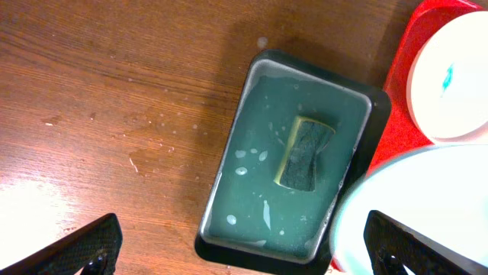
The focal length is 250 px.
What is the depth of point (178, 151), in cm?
32.6
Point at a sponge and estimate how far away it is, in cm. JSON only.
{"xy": [310, 134], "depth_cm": 32.9}
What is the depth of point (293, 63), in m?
0.317
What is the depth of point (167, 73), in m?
0.310
